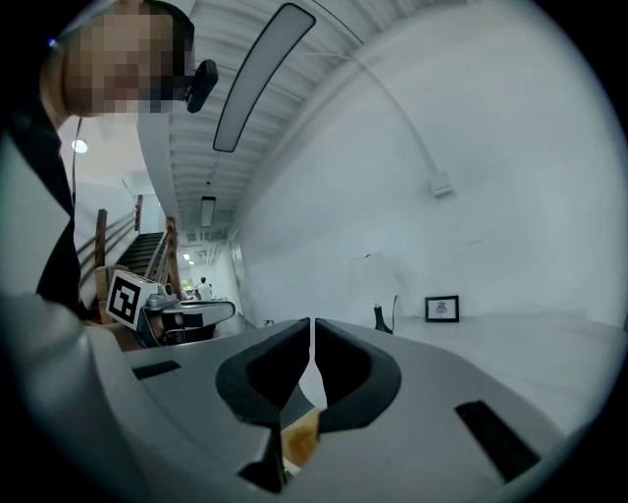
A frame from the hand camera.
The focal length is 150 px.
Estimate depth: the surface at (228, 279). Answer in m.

I'd estimate 4.04 meters.

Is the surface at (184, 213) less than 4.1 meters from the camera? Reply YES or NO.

YES

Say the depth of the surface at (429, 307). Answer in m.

Roughly 0.54 meters.

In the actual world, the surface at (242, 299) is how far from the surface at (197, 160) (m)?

Roughly 2.98 meters.

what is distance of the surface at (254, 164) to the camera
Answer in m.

It's 1.86 meters away.

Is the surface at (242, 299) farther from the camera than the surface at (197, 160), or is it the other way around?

It would be the surface at (242, 299).

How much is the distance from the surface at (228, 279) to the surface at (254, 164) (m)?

Close to 3.51 meters.

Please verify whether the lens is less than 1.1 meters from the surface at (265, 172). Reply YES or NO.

NO

